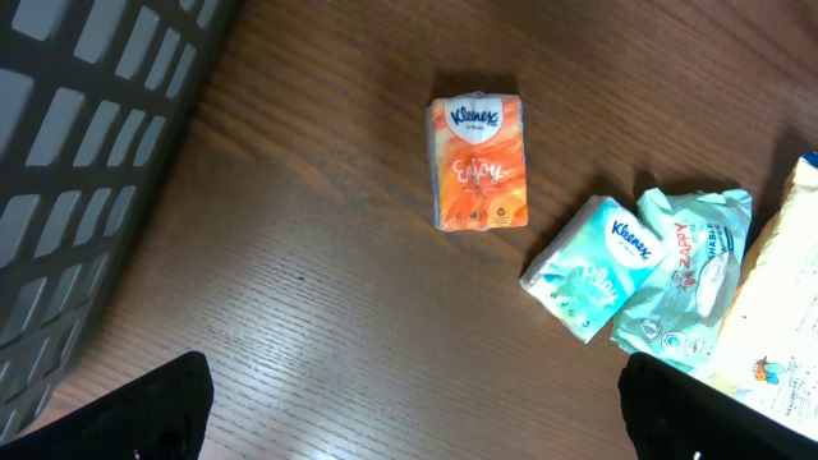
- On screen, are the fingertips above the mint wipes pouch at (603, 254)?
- No.
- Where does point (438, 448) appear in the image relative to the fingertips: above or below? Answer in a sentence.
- In the image, point (438, 448) is below the fingertips.
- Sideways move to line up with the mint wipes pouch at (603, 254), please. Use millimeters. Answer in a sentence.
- The lateral move that lines the hand up with the mint wipes pouch at (603, 254) is 111 mm right.
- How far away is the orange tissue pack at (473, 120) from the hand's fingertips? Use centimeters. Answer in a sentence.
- Measured from the fingertips, the orange tissue pack at (473, 120) is 16.8 cm away.
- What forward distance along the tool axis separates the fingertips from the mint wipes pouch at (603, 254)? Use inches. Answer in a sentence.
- The approach depth from the fingertips to the mint wipes pouch at (603, 254) is about 5.4 in.
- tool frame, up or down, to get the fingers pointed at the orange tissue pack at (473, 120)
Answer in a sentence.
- For pointing at the orange tissue pack at (473, 120), the required vertical shift in the tool frame is up.
